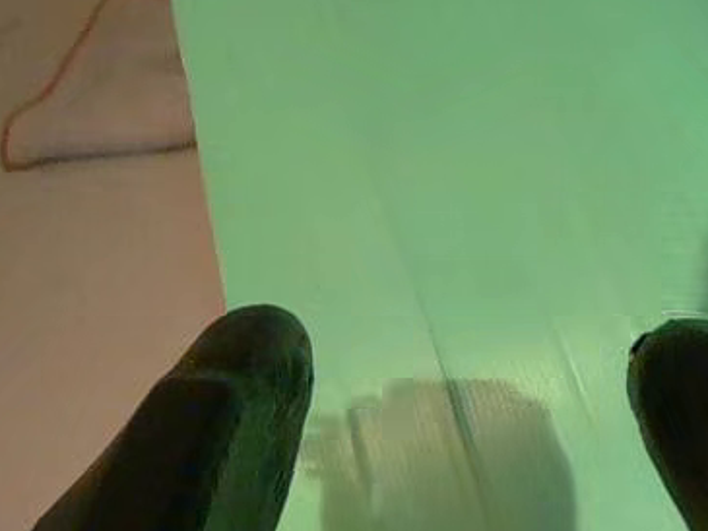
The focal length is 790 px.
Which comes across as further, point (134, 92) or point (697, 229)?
point (134, 92)

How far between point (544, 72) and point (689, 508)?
0.991 ft

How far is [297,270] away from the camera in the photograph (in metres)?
0.338

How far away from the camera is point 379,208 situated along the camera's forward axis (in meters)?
0.344

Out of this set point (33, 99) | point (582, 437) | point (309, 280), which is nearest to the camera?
point (582, 437)

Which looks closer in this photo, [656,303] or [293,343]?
[293,343]

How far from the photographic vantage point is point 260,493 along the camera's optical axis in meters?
0.082

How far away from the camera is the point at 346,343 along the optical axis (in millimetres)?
320

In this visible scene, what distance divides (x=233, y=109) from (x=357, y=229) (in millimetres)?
94

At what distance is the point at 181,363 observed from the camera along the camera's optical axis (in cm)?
9.0

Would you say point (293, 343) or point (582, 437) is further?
point (582, 437)

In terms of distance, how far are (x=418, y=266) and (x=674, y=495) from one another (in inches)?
9.42

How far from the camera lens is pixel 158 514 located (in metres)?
0.063

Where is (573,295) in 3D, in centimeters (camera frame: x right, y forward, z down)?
(8.8, 30.9, 1.2)

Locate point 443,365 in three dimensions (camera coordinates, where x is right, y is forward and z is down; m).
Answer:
(0.035, 0.307, 0.040)

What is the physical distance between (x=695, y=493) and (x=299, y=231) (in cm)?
27.4

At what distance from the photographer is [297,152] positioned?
365 millimetres

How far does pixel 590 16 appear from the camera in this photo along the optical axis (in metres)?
0.368

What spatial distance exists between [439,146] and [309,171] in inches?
2.35

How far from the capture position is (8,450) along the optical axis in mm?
884

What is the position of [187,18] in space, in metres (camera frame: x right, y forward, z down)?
(-0.085, 0.417, -0.127)

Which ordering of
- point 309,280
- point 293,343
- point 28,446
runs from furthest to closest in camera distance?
point 28,446 > point 309,280 > point 293,343

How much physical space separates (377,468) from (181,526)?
24.1 centimetres
